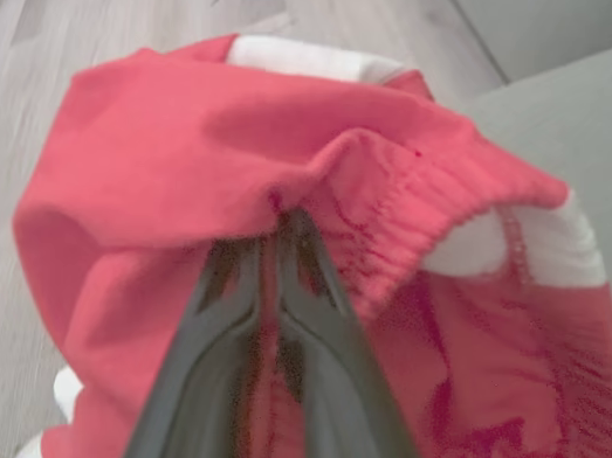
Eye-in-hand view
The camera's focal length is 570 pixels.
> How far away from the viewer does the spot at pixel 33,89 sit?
Roughly 1.239 meters
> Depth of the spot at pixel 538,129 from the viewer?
Roughly 0.329 meters
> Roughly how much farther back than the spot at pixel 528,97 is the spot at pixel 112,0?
Roughly 1.010 meters
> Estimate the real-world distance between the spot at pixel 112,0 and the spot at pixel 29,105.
Roughly 0.356 meters
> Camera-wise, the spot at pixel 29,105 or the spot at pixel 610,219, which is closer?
The spot at pixel 610,219
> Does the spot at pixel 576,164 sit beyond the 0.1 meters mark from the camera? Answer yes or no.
Yes
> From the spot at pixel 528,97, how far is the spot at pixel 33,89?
Roughly 1.193 meters
